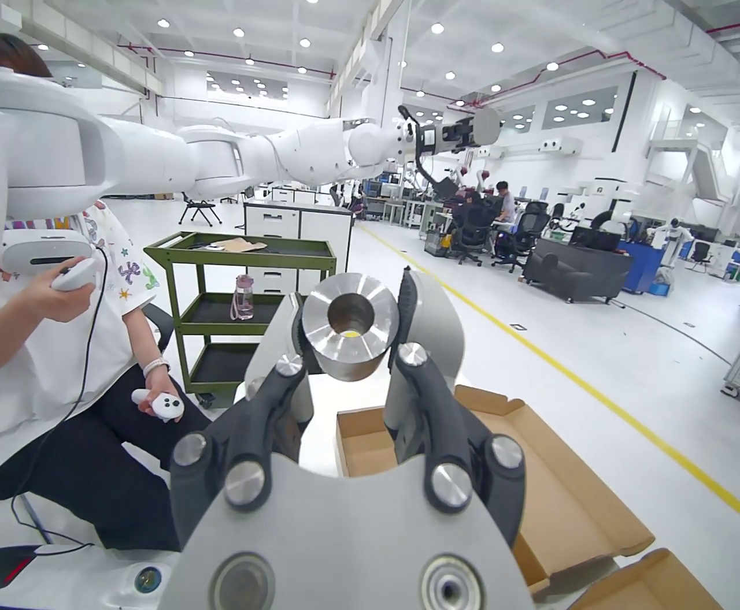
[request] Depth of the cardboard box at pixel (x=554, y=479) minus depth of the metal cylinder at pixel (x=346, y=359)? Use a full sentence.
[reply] The offset in depth of the cardboard box at pixel (x=554, y=479) relative to the metal cylinder at pixel (x=346, y=359) is 38.7 centimeters.
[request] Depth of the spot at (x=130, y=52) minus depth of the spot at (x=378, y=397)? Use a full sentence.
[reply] The offset in depth of the spot at (x=130, y=52) relative to the spot at (x=378, y=397) is 457.4 centimeters.
